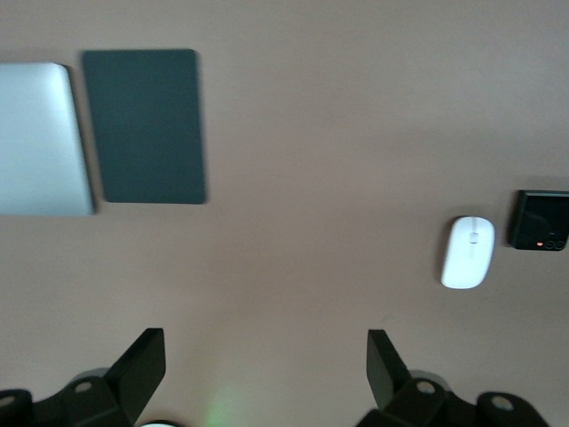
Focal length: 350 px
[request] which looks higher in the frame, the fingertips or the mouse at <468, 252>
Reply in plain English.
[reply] The mouse at <468, 252> is higher in the frame.
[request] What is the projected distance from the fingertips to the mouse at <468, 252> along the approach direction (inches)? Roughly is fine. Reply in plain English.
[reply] The mouse at <468, 252> lies ahead of the gripper tips, along the gripper axis, by 12 inches.
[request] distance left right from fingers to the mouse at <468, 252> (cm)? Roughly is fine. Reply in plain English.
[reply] The side offset from the fingertips to the mouse at <468, 252> works out to 26 centimetres to the right.
